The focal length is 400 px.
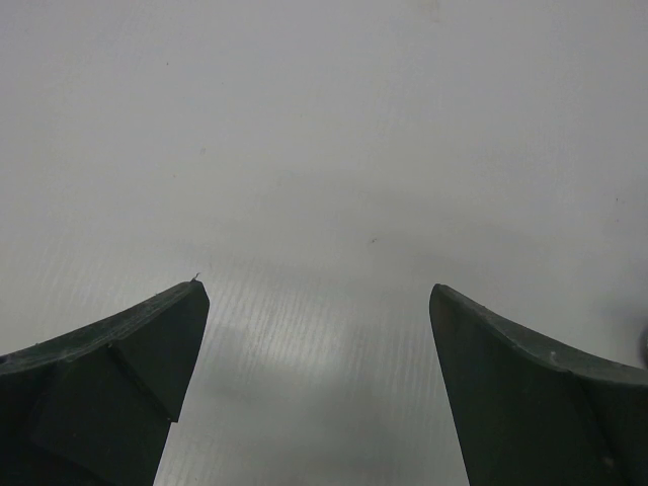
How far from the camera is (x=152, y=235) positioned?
23.5cm

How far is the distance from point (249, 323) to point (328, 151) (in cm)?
12.3

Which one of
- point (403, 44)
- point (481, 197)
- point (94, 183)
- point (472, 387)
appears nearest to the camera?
point (472, 387)

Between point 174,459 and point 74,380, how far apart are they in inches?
6.08

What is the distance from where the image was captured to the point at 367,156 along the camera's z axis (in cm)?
26.6

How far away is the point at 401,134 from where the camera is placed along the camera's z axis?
27.5 cm

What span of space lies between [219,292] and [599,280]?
0.243 meters

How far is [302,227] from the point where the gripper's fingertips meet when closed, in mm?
102

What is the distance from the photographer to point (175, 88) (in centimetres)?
26.6

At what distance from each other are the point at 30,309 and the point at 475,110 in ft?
1.019

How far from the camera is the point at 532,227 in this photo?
26.4 cm

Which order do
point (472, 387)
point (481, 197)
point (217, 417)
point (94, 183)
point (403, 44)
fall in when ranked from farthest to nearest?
point (403, 44) → point (481, 197) → point (94, 183) → point (217, 417) → point (472, 387)

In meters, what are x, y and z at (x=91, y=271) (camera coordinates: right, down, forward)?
(-0.135, 0.014, 0.224)

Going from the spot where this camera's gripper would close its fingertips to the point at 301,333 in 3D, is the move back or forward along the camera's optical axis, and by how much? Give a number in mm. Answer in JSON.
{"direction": "forward", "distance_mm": 77}

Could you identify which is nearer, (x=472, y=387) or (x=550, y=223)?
(x=472, y=387)

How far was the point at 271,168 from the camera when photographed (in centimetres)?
25.6

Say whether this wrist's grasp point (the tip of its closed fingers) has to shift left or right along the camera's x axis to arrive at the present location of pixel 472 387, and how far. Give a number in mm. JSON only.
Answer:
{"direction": "right", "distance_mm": 42}

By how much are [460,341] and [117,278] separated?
194 mm

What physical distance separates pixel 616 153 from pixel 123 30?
14.49 inches

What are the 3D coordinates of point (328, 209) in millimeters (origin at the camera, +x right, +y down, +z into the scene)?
(0, -24, 252)

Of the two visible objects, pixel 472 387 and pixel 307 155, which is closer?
pixel 472 387

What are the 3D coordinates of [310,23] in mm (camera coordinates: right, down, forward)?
(-14, -168, 295)

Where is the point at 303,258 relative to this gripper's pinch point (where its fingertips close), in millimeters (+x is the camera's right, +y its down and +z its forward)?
(-11, -9, 91)

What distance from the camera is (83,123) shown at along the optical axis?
0.252 meters

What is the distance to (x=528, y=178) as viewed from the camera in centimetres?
27.5

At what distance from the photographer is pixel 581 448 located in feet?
0.197

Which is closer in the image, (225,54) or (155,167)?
(155,167)
